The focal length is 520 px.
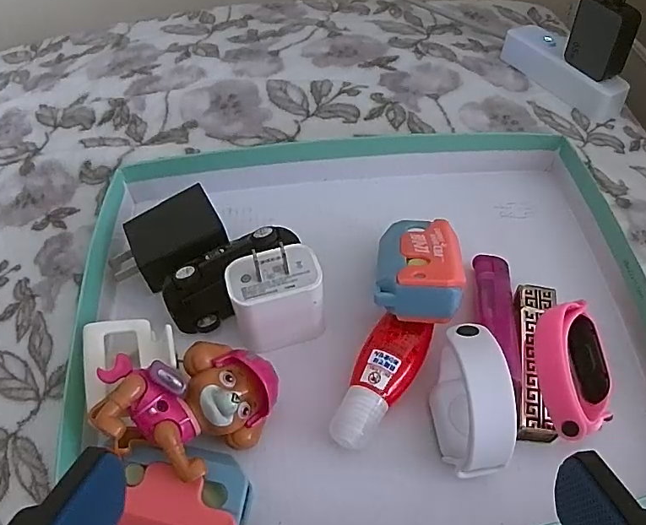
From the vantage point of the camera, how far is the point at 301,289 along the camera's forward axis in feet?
0.741

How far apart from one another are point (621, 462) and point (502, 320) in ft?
0.311

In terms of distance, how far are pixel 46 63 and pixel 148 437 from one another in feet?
1.523

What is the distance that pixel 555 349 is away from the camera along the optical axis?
203mm

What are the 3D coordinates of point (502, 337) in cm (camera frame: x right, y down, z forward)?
(8.5, 3.5, 23.6)

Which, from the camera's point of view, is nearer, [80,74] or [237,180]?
[237,180]

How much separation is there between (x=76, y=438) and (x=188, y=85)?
12.12 inches

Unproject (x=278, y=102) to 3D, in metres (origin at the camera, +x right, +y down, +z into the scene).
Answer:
(-0.035, -0.125, 0.390)

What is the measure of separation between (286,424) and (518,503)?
11.2cm

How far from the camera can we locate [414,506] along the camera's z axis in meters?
0.204

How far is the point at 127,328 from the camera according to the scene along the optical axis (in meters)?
0.235

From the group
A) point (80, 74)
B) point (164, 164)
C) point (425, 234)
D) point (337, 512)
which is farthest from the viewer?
point (80, 74)

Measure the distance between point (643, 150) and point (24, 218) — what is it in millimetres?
476

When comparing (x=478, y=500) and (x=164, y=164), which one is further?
(x=164, y=164)

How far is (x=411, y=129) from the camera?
1.200 ft

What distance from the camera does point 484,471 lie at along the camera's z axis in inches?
7.86

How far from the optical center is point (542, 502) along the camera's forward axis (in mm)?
200

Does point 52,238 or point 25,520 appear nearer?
point 25,520

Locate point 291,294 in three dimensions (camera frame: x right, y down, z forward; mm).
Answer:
(-14, 14, 225)

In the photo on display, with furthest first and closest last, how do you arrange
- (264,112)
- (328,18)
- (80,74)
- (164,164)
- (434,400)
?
(328,18) → (80,74) → (264,112) → (164,164) → (434,400)

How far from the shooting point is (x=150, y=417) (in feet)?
0.629

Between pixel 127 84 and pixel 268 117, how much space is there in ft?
0.495

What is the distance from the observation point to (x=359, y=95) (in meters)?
0.389
